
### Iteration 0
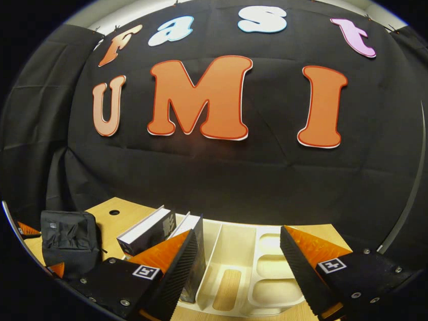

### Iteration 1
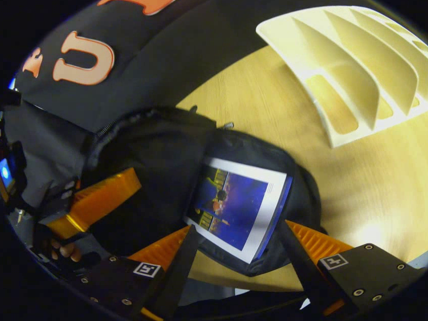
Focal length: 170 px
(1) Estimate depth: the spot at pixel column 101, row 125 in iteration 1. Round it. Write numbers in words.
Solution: Seventy-five centimetres
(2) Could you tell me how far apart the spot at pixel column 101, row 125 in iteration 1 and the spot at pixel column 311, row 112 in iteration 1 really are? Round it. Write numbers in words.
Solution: Ninety-eight centimetres
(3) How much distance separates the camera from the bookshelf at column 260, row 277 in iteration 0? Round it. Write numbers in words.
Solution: Eighteen centimetres
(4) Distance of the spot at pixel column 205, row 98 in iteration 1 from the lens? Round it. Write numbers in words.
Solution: Fifty-seven centimetres
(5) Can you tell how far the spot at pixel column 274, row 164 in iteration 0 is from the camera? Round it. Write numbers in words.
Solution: Forty-nine centimetres
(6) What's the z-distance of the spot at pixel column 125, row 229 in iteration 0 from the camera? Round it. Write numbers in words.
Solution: Fifty-two centimetres
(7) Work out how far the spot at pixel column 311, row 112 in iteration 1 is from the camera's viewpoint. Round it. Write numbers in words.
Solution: Twenty-six centimetres
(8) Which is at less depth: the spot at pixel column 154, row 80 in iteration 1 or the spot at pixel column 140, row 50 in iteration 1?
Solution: The spot at pixel column 140, row 50 in iteration 1
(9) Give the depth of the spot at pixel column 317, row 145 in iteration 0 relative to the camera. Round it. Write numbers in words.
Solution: Forty-three centimetres
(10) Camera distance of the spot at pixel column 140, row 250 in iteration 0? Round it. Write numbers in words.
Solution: Twenty centimetres
